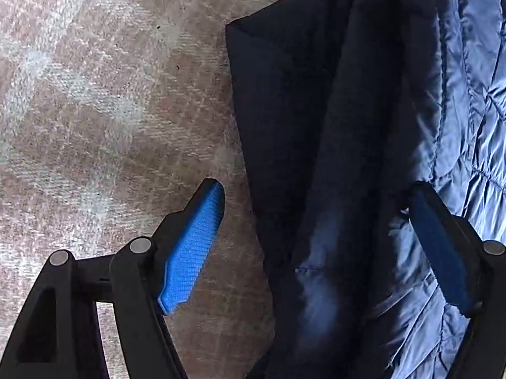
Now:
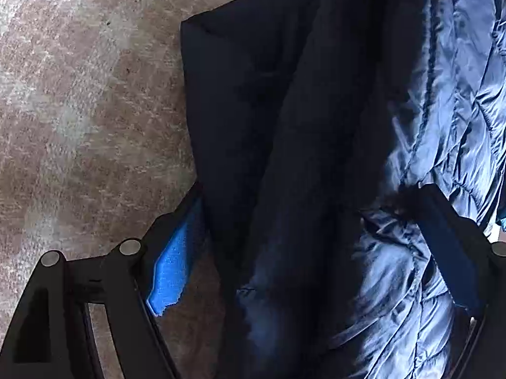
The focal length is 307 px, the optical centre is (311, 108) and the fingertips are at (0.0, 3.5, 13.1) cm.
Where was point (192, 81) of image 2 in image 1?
[234, 74]
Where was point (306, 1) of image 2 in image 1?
[332, 6]
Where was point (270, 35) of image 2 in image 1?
[303, 36]
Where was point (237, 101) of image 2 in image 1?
[279, 92]
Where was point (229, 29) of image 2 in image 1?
[266, 31]
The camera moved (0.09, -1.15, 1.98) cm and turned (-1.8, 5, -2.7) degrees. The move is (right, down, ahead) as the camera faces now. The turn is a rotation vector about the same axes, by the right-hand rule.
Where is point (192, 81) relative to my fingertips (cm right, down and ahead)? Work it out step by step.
Match in image 1: (234, 74)
Lens distortion: small
Without the rotation = (234, 74) rotated by (1.8, -5, 2.7) degrees = (206, 59)
Parallax in y = 59 − 81 = -22 px
Pixels from centre = 59 − 108 = -49 px
Depth = (focal length × move down − pixels from centre × move ahead) / parallax = (307 × (-1.15) − (-49) × 1.98) / (-22) = (-353.05 − (-97.02)) / (-22) = -256.03 / (-22) = 11.6 cm
Right of the camera ≈ -4.8 cm
Down from the camera ≈ -1.1 cm
Offset = (right, down, depth) − fingertips = (-4.8, -1.1, 11.6) − (0.0, 3.5, 13.1) = (-4.8, -4.6, -1.5) cm
Would the fingertips close on that exact spot? no
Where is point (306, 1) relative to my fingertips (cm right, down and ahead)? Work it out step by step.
Match in image 1: (332, 6)
Lens distortion: small
Without the rotation = (332, 6) rotated by (1.8, -5, 2.7) degrees = (310, -4)
Parallax in y = -4 − 1 = -5 px, too small to triangulate
Depth ≈ 13.1 cm
Right of the camera ≈ -0.2 cm
Down from the camera ≈ -4.8 cm
Offset = (right, down, depth) − fingertips = (-0.2, -4.8, 13.1) − (0.0, 3.5, 13.1) = (-0.2, -8.3, 0.0) cm
Would the fingertips close on that exact spot? no
